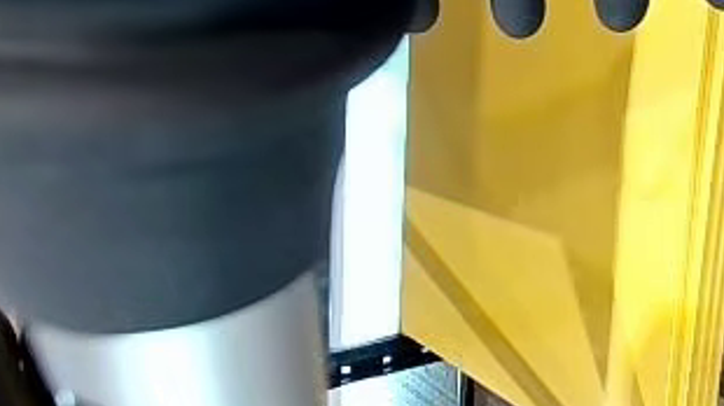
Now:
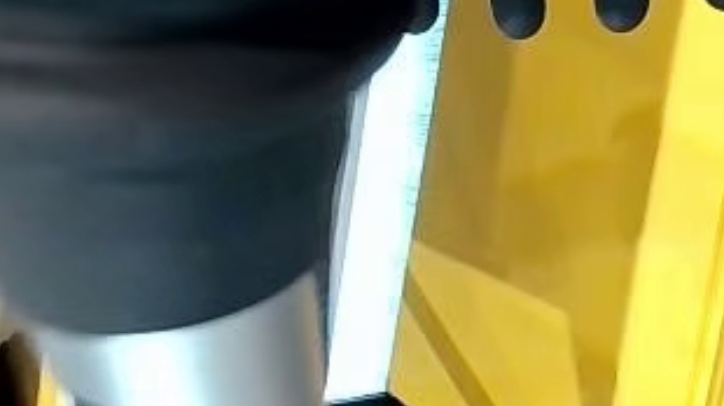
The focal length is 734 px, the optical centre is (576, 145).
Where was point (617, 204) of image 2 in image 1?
[597, 130]
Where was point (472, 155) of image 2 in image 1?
[453, 98]
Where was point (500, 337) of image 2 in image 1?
[501, 269]
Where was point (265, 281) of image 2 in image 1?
on the gripper
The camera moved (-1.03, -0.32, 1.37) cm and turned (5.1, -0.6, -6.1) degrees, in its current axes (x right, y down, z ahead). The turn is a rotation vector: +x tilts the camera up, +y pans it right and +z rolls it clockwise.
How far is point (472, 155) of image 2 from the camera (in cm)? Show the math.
Match in image 1: (453, 98)
Lens distortion: small
Corrected for the turn = (453, 98) rotated by (-5.1, 0.6, 6.1) degrees = (463, 151)
Disparity in x = 463 − 472 = -9 px, too small to triangulate
Depth ≈ 71.4 cm
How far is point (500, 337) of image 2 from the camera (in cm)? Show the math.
Match in image 1: (501, 269)
Lens distortion: small
Corrected for the turn = (501, 269) rotated by (-5.1, 0.6, 6.1) degrees = (491, 329)
Disparity in x = 491 − 500 = -9 px, too small to triangulate
Depth ≈ 65.8 cm
